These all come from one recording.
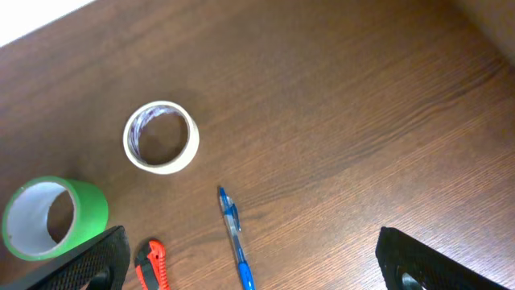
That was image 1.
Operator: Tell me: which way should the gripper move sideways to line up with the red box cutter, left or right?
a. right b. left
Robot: b
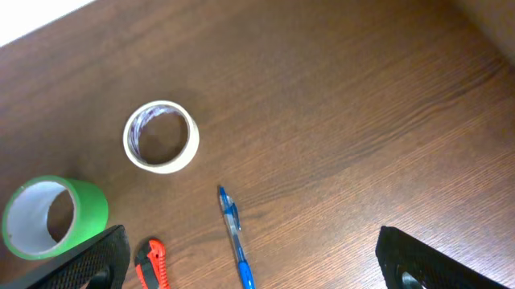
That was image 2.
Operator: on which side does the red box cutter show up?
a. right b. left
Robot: b
